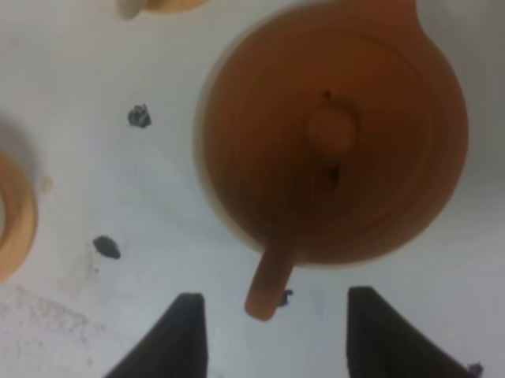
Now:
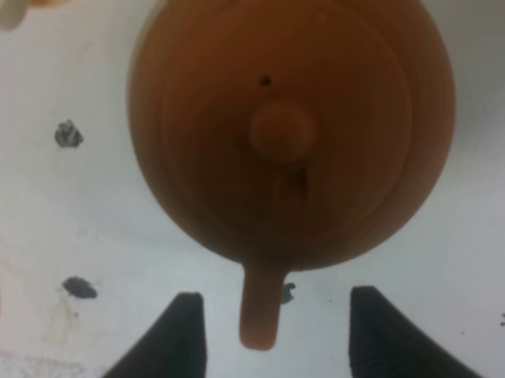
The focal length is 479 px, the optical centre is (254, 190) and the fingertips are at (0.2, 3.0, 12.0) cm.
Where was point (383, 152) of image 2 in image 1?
[402, 168]
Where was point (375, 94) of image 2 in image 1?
[406, 123]
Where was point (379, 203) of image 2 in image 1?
[390, 209]
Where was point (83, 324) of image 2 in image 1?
[99, 280]
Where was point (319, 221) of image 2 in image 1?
[339, 209]
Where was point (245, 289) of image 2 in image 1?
[261, 260]
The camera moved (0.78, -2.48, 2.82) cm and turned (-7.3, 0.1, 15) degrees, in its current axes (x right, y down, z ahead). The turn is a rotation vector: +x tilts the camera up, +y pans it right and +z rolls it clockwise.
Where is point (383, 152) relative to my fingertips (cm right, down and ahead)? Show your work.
In image 1: (402, 168)
Lens distortion: small
With the camera's turn undone = (402, 168) rotated by (7.3, -0.1, -15) degrees = (385, 68)
Disparity in y = 68 - 152 = -84 px
Pixels from centre = 68 - 190 = -122 px
Depth = (focal length * move down - pixels from centre * move ahead) / disparity = (479 * (-2.48) - (-122) * 2.82) / (-84) = (-1187.92 - (-344.04)) / (-84) = -843.88 / (-84) = 10.0 cm
Right of the camera = (x - centre x) * depth / focal length = (383 - 254) * 10.0 / 479 = 2.7 cm
Down from the camera = (y - centre y) * depth / focal length = (152 - 190) * 10.0 / 479 = -0.8 cm
From the fingertips = (right, down, depth) - fingertips = (2.7, -0.8, 10.0) - (0.2, 3.0, 12.0) = (2.5, -3.8, -2.0) cm
Is that point where the fingertips would close? no
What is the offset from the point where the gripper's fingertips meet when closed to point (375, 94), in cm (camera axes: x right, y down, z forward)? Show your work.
In image 1: (406, 123)
Lens distortion: small
With the camera's turn undone = (406, 123) rotated by (7.3, -0.1, -15) degrees = (379, 21)
Disparity in y = 21 - 94 = -73 px
Pixels from centre = 21 - 190 = -169 px
Depth = (focal length * move down - pixels from centre * move ahead) / disparity = (479 * (-2.48) - (-169) * 2.82) / (-73) = (-1187.92 - (-476.58)) / (-73) = -711.34 / (-73) = 9.7 cm
Right of the camera = (x - centre x) * depth / focal length = (375 - 254) * 9.7 / 479 = 2.5 cm
Down from the camera = (y - centre y) * depth / focal length = (94 - 190) * 9.7 / 479 = -1.9 cm
From the fingertips = (right, down, depth) - fingertips = (2.5, -1.9, 9.7) - (0.2, 3.0, 12.0) = (2.3, -4.9, -2.3) cm
Is that point where the fingertips would close? no
